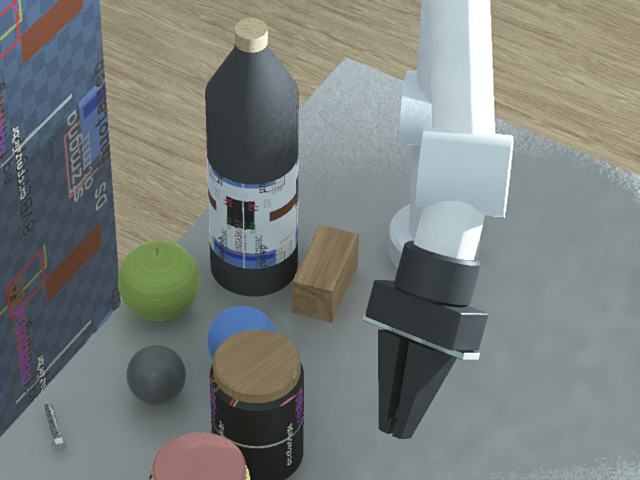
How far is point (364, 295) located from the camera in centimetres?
239.3

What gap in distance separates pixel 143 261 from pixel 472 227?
41.7cm

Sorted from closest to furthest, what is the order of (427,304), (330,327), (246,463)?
(427,304)
(246,463)
(330,327)

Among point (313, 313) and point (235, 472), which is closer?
point (235, 472)

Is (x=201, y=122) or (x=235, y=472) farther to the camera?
(x=201, y=122)

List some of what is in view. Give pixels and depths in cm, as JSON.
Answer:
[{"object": "jar", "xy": [260, 401], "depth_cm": 213.3}, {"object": "block", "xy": [325, 273], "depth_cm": 234.9}]

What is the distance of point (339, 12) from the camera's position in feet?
12.984

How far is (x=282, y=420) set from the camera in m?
2.157

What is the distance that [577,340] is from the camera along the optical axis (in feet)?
7.721

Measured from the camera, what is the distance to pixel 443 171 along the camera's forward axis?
2015mm

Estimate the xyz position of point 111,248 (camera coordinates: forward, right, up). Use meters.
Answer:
(3.111, -0.270, -0.011)

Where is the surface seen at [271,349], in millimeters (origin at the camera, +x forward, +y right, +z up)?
(2162, -44, -98)

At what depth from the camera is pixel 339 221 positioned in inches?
97.06

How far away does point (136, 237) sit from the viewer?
11.772 ft

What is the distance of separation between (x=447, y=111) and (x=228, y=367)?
0.309m

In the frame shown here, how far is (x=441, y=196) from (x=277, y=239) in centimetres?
35.2

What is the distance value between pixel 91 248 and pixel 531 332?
2.830 feet

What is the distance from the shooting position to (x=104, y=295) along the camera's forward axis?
10.321 feet
